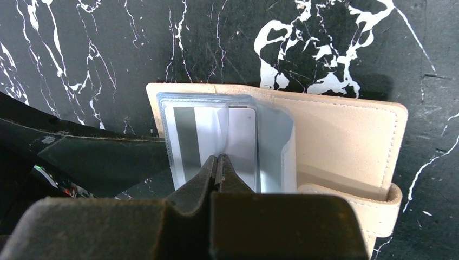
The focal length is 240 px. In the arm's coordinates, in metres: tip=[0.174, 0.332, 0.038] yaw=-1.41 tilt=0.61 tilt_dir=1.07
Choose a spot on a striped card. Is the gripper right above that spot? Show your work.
Striped card: at (184, 142)
Spot straight below the gripper: (234, 143)
Offset right in the image ≈ -0.022 m
Offset up in the image ≈ 0.010 m
Image right, in the arm's axes = (cos(yaw), sin(yaw)) = (cos(-1.41), sin(-1.41)) = (0.160, -0.987)
Image up, in the arm's axes = (-sin(yaw), cos(yaw)) = (0.987, 0.160)
Move = offset right × image right + offset up × image up = -0.022 × (0.160, -0.987) + 0.010 × (0.987, 0.160) = (0.006, 0.023) m
New position = tip + move = (0.174, 0.332) + (0.006, 0.023) = (0.180, 0.355) m
Distance to move = √(0.006² + 0.023²) = 0.024 m
Lined up (within 0.02 m)? 0.024 ≥ 0.02, so no
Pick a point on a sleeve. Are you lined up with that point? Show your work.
Sleeve: at (273, 157)
Spot straight below the gripper: (234, 143)
Offset right in the image ≈ 0.032 m
Offset up in the image ≈ 0.006 m (measured in the arm's xy plane; from this camera angle, the point appears below the landing spot)
Image right, in the arm's axes = (cos(yaw), sin(yaw)) = (cos(-1.41), sin(-1.41)) = (0.160, -0.987)
Image up, in the arm's axes = (-sin(yaw), cos(yaw)) = (0.987, 0.160)
Move = offset right × image right + offset up × image up = 0.032 × (0.160, -0.987) + 0.006 × (0.987, 0.160) = (0.011, -0.031) m
New position = tip + move = (0.174, 0.332) + (0.011, -0.031) = (0.185, 0.301) m
Distance to move = √(0.011² + (-0.031)²) = 0.033 m
Lined up (within 0.02 m)? 0.033 ≥ 0.02, so no
